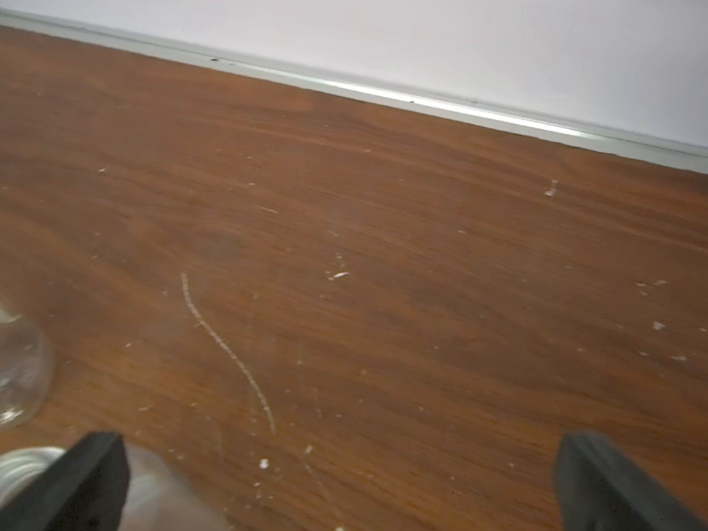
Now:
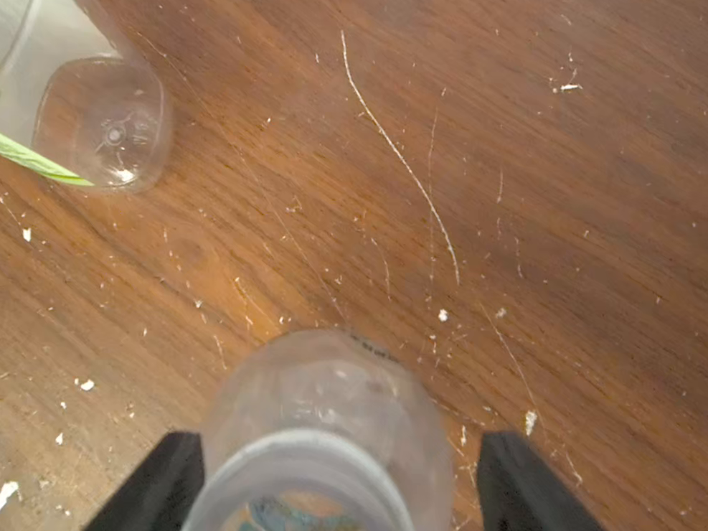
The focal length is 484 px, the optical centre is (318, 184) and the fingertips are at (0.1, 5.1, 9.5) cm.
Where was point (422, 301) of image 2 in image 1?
[247, 456]
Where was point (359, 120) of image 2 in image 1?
[195, 329]
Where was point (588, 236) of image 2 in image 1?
[365, 373]
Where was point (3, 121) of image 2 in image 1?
out of view
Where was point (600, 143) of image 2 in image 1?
[364, 307]
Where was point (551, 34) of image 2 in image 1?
[324, 244]
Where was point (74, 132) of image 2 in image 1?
out of view
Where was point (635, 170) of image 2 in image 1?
[390, 319]
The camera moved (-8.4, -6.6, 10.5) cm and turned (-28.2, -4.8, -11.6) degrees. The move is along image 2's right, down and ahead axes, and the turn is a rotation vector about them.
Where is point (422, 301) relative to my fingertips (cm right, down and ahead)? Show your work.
In image 1: (247, 456)
Lens distortion: small
Corrected for the turn = (247, 456) rotated by (28.2, 4.8, 11.6) degrees = (271, 181)
Disparity in x = 271 - 422 = -151 px
Pixels from centre = 271 - 318 = -47 px
Depth = (focal length * move right - pixels from centre * move ahead) / disparity = (484 * (-8.4) - (-47) * 10.5) / (-151) = (-4065.6 - (-493.5)) / (-151) = -3572.1 / (-151) = 23.7 cm
Right of the camera: about 5.1 cm
Down from the camera: about 5.3 cm
From the fingertips = (right, down, depth) - fingertips = (5.1, 5.3, 23.7) - (0.1, 5.1, 9.5) = (5.0, 0.2, 14.2) cm
Would closing now pinch that exact spot? no
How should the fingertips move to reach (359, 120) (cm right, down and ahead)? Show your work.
In image 1: (195, 329)
Lens distortion: small
Corrected for the turn = (195, 329) rotated by (28.2, 4.8, 11.6) degrees = (237, 63)
Disparity in x = 237 - 359 = -122 px
Pixels from centre = 237 - 318 = -81 px
Depth = (focal length * move right - pixels from centre * move ahead) / disparity = (484 * (-8.4) - (-81) * 10.5) / (-122) = (-4065.6 - (-850.5)) / (-122) = -3215.1 / (-122) = 26.4 cm
Right of the camera: about 2.2 cm
Down from the camera: about -3.3 cm
From the fingertips = (right, down, depth) - fingertips = (2.2, -3.3, 26.4) - (0.1, 5.1, 9.5) = (2.1, -8.4, 16.9) cm
Would closing now pinch that exact spot? no
